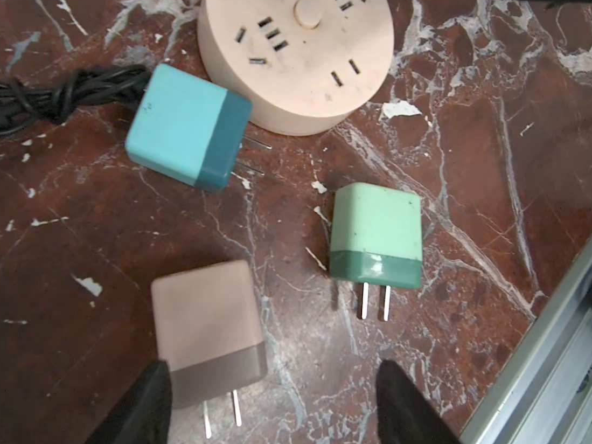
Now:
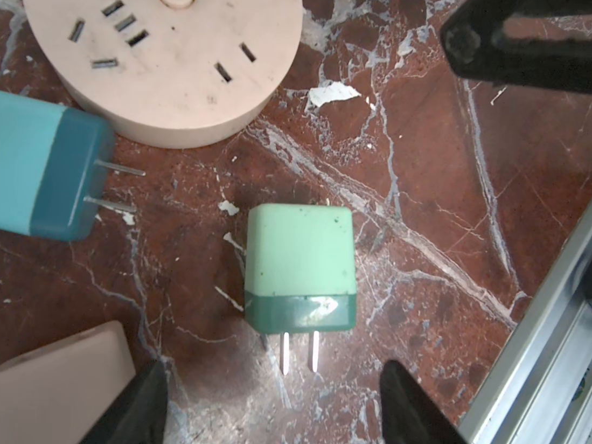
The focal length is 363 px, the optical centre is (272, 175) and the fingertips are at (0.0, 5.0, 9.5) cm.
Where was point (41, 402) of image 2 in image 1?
[199, 303]
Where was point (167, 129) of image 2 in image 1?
[298, 115]
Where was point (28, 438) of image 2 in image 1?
[186, 331]
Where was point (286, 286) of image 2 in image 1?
[373, 246]
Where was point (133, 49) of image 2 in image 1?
[277, 53]
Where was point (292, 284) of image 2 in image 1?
[377, 245]
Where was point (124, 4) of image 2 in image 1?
[272, 20]
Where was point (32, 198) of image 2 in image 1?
[203, 151]
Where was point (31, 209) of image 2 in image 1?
[202, 159]
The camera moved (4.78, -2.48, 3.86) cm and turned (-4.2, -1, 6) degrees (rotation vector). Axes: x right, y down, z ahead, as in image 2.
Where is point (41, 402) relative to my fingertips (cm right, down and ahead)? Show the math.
In image 1: (199, 303)
Lens distortion: small
Without the rotation = (199, 303) rotated by (4.2, 1, -6) degrees = (219, 280)
Disparity in x = 219 - 41 = 178 px
Pixels from centre = 219 - 272 = -53 px
Depth = (focal length * move right - pixels from centre * move ahead) / disparity = (363 * 4.78 - (-53) * 3.86) / 178 = (1735.14 - (-204.58)) / 178 = 1939.72 / 178 = 10.9 cm
Right of the camera ~ -7.0 cm
Down from the camera ~ 6.4 cm
Offset = (right, down, depth) - fingertips = (-7.0, 6.4, 10.9) - (0.0, 5.0, 9.5) = (-7.0, 1.4, 1.4) cm
Between the fingers? no
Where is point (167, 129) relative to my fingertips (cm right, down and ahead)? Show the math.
In image 1: (298, 115)
Lens distortion: small
Without the rotation = (298, 115) rotated by (4.2, 1, -6) degrees = (297, 84)
Disparity in x = 297 - 167 = 130 px
Pixels from centre = 297 - 272 = 25 px
Depth = (focal length * move right - pixels from centre * move ahead) / disparity = (363 * 4.78 - 25 * 3.86) / 130 = (1735.14 - 96.5) / 130 = 1638.64 / 130 = 12.6 cm
Right of the camera = (x - centre x) * depth / focal length = (167 - 272) * 12.6 / 363 = -3.6 cm
Down from the camera = (y - centre y) * depth / focal length = (129 - 175) * 12.6 / 363 = -1.6 cm
Offset = (right, down, depth) - fingertips = (-3.6, -1.6, 12.6) - (0.0, 5.0, 9.5) = (-3.6, -6.6, 3.1) cm
Between the fingers? no
